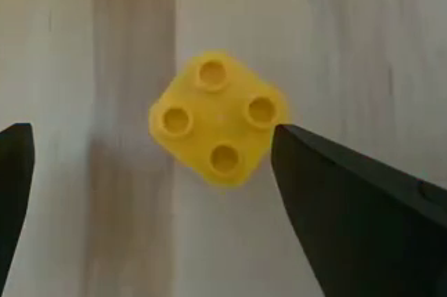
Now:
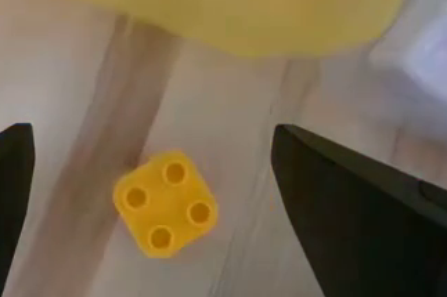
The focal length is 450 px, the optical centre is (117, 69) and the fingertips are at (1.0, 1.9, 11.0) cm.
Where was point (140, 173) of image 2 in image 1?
[170, 91]
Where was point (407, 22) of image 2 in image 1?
out of view
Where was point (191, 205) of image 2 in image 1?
[247, 104]
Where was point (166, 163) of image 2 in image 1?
[198, 66]
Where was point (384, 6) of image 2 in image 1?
out of view
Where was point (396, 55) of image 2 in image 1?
out of view
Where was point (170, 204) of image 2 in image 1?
[220, 114]
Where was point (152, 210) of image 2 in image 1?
[201, 128]
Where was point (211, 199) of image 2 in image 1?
[269, 89]
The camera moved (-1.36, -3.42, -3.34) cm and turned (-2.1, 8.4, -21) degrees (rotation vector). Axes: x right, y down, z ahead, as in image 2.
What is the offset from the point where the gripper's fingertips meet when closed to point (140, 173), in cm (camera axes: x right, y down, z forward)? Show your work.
Match in image 1: (170, 91)
Lens distortion: small
With the camera's turn undone = (170, 91) rotated by (2.1, -8.4, 21) degrees = (97, 80)
Disparity in y = 80 - 173 = -93 px
Pixels from centre = 80 - 69 = 11 px
Depth = (focal length · move down - pixels from centre · move ahead) / disparity = (450 · (-3.42) - 11 · (-3.34)) / (-93) = (-1539 - (-36.74)) / (-93) = -1502.26 / (-93) = 16.2 cm
Right of the camera = (x - centre x) · depth / focal length = (140 - 117) · 16.2 / 450 = 0.8 cm
Down from the camera = (y - centre y) · depth / focal length = (173 - 69) · 16.2 / 450 = 3.7 cm
From the fingertips = (right, down, depth) - fingertips = (0.8, 3.7, 16.2) - (1.0, 1.9, 11.0) = (-0.2, 1.8, 5.2) cm
Would closing now pinch that exact spot? no
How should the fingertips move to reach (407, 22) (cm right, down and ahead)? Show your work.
Match in image 1: out of view, so can't triangulate
Estimated depth ≈ 17.3 cm
Right of the camera ≈ 11.3 cm
Down from the camera ≈ -1.8 cm
From the fingertips = (right, down, depth) - fingertips = (11.3, -1.8, 17.3) - (1.0, 1.9, 11.0) = (10.3, -3.7, 6.3) cm
Would closing now pinch that exact spot? no
